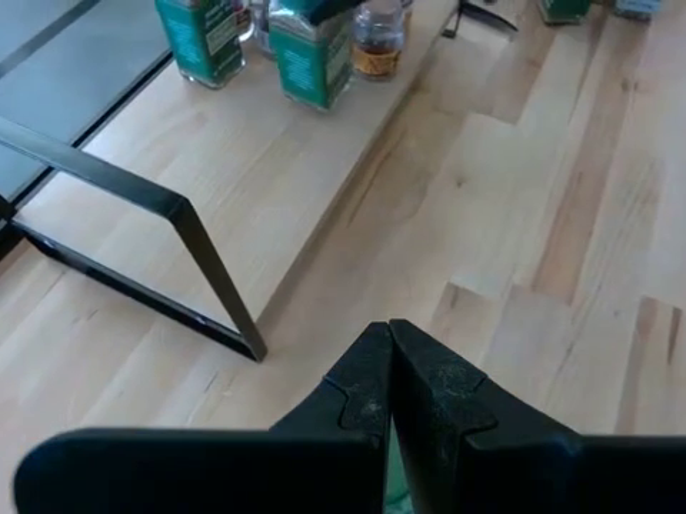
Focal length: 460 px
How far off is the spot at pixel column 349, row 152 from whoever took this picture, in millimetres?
352mm
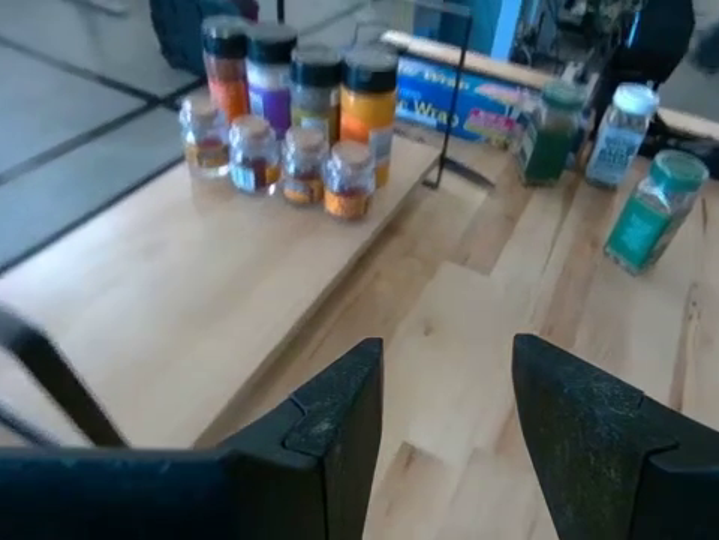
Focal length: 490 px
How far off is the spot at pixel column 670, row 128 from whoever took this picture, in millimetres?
620mm
